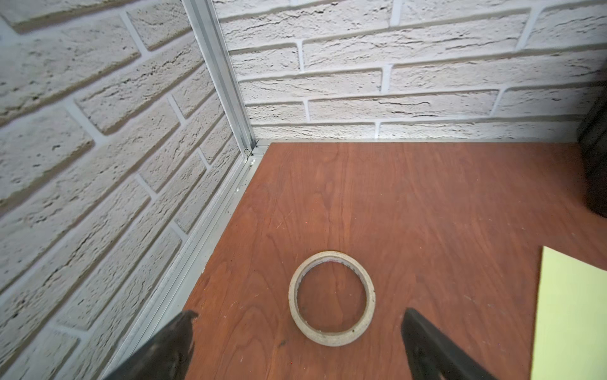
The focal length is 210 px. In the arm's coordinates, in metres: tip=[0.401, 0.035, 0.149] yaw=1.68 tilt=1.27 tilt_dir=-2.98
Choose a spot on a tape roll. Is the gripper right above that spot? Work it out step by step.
Tape roll: at (331, 339)
Where the gripper would land: (325, 375)
Gap right in the picture ≈ 0.010 m
Gap up in the picture ≈ 0.025 m
Picture right, in the arm's axes = (cos(yaw), sin(yaw)) = (cos(1.68), sin(1.68)) = (-0.109, 0.994)
Picture up, in the arm's axes = (-sin(yaw), cos(yaw)) = (-0.994, -0.109)
Move = gap right × picture right + gap up × picture up = 0.010 × (-0.109, 0.994) + 0.025 × (-0.994, -0.109) = (-0.026, 0.007) m
Target = tip + move = (0.401, 0.035) + (-0.026, 0.007) = (0.375, 0.042) m
Distance to move = √((-0.026)² + 0.007²) = 0.027 m
Lined up (within 0.02 m)? 0.027 ≥ 0.02, so no
